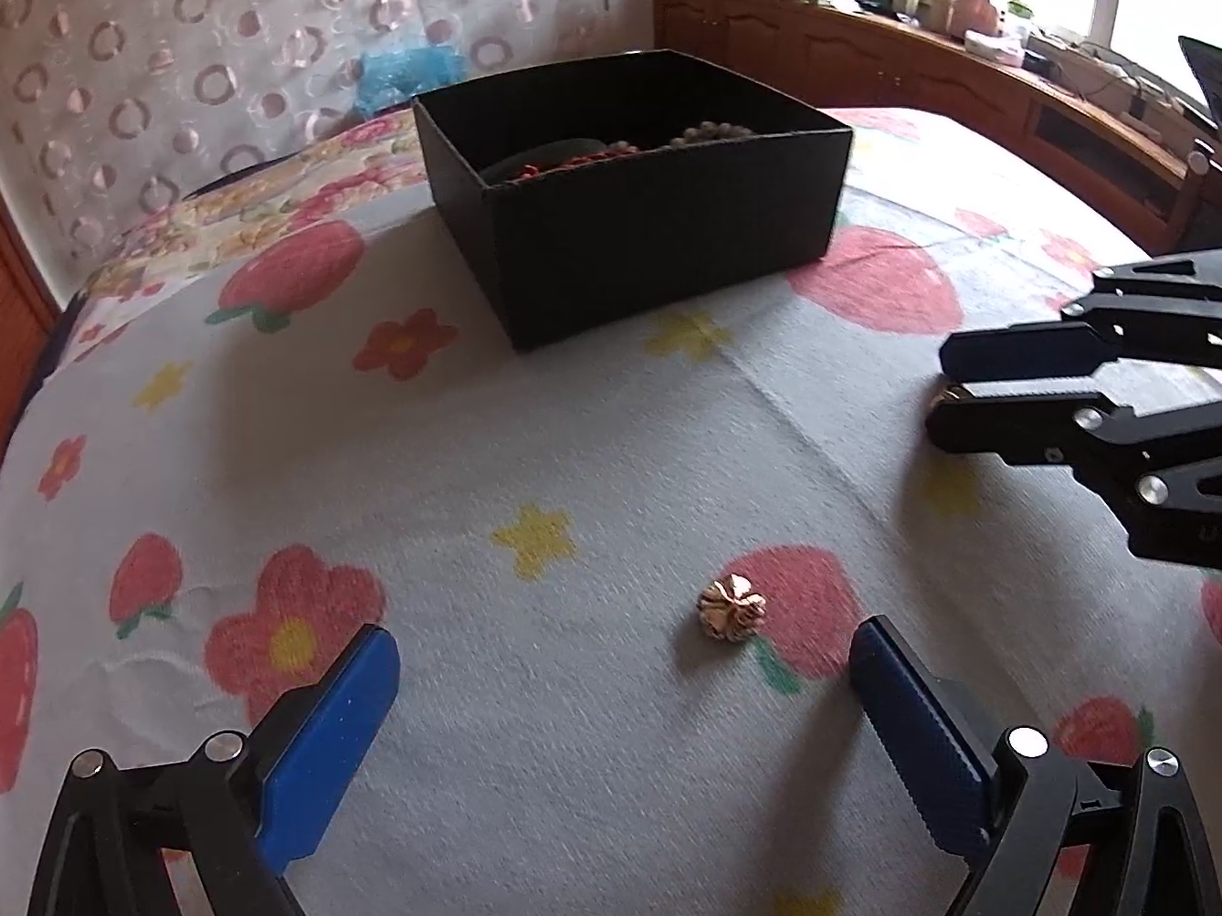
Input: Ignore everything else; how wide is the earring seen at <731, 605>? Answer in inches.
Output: 0.6 in
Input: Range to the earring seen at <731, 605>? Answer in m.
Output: 0.114 m
